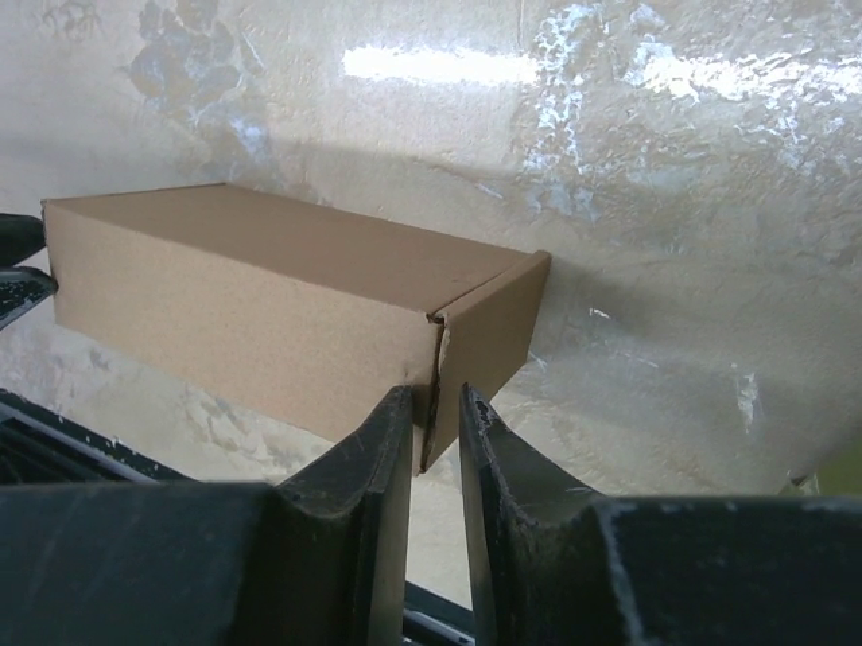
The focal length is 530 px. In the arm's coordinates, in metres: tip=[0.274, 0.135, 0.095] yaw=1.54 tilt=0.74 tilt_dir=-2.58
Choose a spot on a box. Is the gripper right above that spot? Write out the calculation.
Box: pixel (294, 308)
Spot straight below the gripper: (475, 365)
Offset right in the picture ≈ -0.045 m
Offset up in the picture ≈ 0.022 m
Picture right, in the arm's axes = (cos(yaw), sin(yaw)) = (cos(1.54), sin(1.54)) = (0.031, 1.000)
Picture up, in the arm's axes = (-sin(yaw), cos(yaw)) = (-1.000, 0.031)
Move = offset right × picture right + offset up × picture up = -0.045 × (0.031, 1.000) + 0.022 × (-1.000, 0.031) = (-0.023, -0.044) m
Goal = tip + move = (0.274, 0.135) + (-0.023, -0.044) = (0.251, 0.091) m
Length of the move = √((-0.023)² + (-0.044)²) = 0.050 m
Lined up (within 0.02 m)? 0.050 ≥ 0.02, so no
